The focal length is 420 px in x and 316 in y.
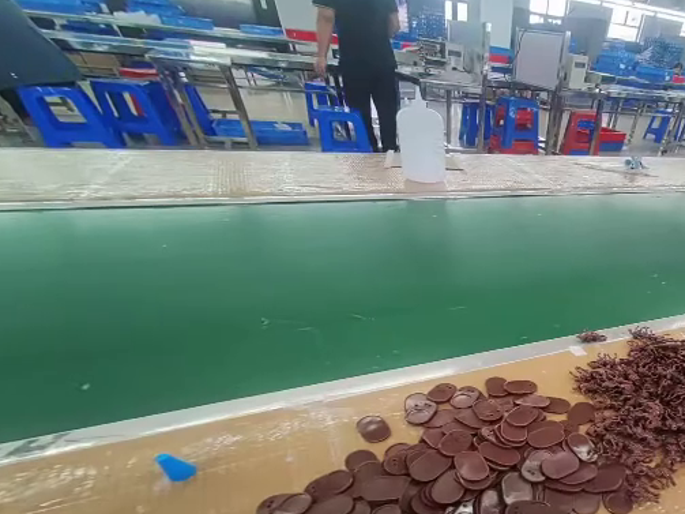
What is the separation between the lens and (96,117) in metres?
3.821

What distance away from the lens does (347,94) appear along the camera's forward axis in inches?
142.55

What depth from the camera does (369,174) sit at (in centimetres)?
108.4

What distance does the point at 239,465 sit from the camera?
0.351m

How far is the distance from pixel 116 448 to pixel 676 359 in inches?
19.55

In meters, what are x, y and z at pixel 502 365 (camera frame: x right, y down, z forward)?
(0.146, 0.139, 0.405)

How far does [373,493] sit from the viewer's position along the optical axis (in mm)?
284

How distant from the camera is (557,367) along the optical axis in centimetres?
38.1

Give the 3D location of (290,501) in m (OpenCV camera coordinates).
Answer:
(-0.045, 0.222, 0.302)

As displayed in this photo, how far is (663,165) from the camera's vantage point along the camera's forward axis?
1.213m

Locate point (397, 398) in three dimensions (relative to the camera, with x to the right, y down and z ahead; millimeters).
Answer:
(37, 164, 383)

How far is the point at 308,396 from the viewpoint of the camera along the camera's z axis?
16.49 inches

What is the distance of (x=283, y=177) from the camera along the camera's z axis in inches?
41.76
